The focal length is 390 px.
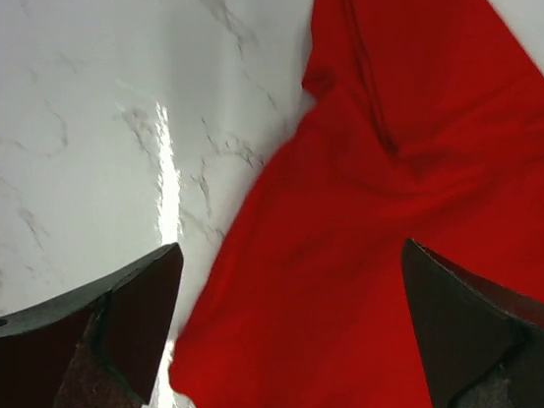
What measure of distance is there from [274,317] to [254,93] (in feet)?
0.477

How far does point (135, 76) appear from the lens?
0.662 ft

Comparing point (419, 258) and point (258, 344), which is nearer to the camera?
point (419, 258)

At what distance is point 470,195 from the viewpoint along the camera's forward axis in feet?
0.773

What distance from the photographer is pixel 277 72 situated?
0.208m

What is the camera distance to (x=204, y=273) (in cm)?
25.4

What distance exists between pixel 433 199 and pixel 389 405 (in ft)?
0.602

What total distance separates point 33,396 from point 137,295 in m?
0.041

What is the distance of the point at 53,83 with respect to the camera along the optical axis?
7.85 inches

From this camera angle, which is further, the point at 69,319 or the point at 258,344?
the point at 258,344

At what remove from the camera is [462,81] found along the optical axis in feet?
0.696

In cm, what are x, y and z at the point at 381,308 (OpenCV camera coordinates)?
(7.4, 7.1, 25.8)

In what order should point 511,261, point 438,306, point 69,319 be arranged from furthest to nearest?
point 511,261 > point 438,306 > point 69,319

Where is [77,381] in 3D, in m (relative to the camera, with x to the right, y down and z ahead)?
(-0.039, 0.036, 0.080)

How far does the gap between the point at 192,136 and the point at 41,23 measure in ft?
0.285

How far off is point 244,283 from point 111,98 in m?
0.134

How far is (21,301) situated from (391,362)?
254 millimetres

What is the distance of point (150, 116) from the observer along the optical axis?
0.692 ft

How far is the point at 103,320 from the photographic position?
3.54 inches

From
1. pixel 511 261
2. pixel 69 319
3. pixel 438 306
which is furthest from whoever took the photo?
pixel 511 261

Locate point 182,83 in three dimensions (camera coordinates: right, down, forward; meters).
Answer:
(-0.047, -0.064, 0.205)

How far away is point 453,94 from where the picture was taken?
21.4cm

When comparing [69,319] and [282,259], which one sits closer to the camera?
[69,319]
